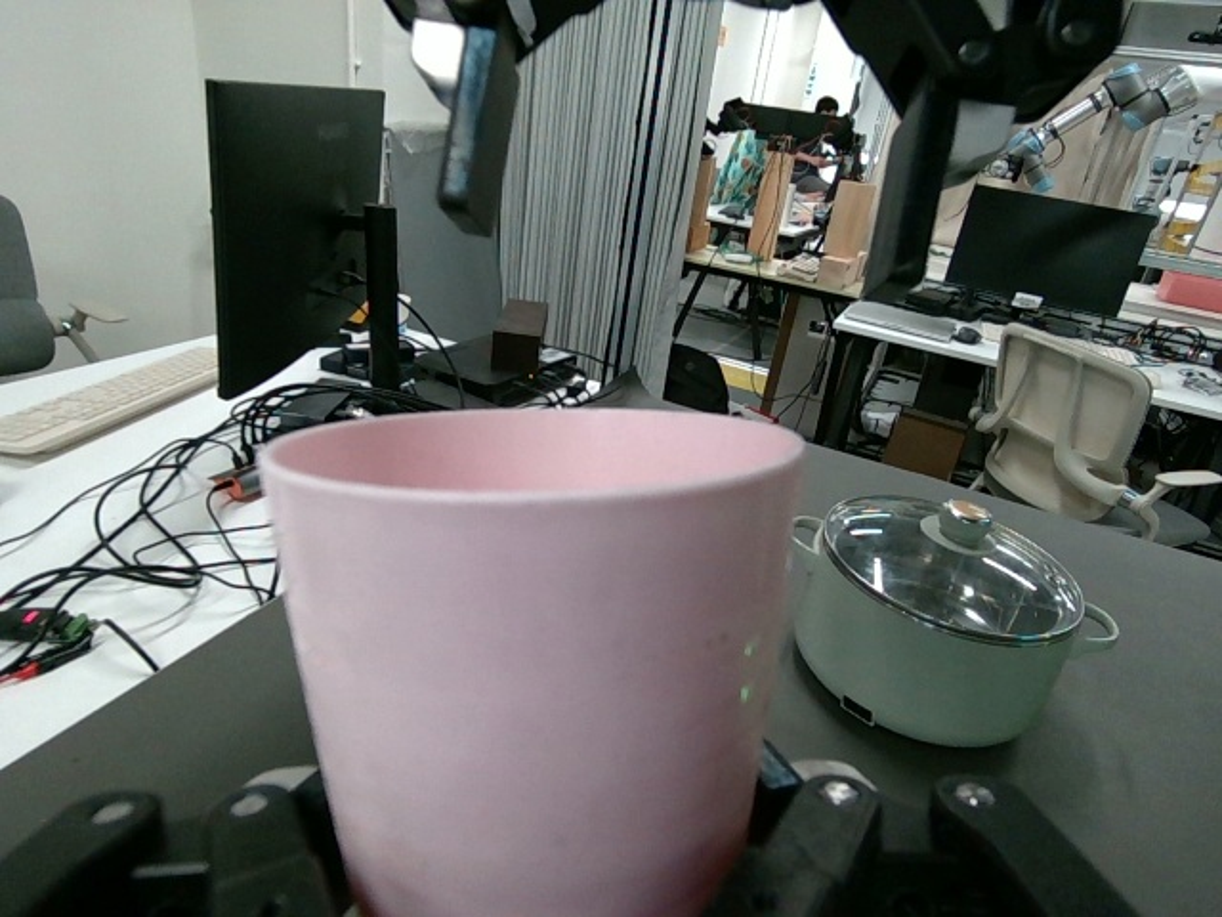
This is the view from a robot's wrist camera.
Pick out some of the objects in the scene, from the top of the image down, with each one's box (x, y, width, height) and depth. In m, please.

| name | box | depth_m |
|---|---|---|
| gray curtain | [500, 0, 222, 392] | 2.316 |
| black computer monitor | [206, 80, 178, 317] | 0.829 |
| black computer monitor | [947, 185, 210, 132] | 2.274 |
| gray office chair | [0, 197, 126, 179] | 1.674 |
| white keyboard | [777, 252, 42, 29] | 2.644 |
| small brown box | [817, 254, 44, 34] | 2.516 |
| small brown box | [491, 300, 57, 73] | 1.234 |
| white keyboard | [981, 323, 157, 44] | 2.266 |
| beige office chair | [974, 325, 248, 221] | 1.769 |
| white keyboard | [0, 348, 218, 107] | 0.957 |

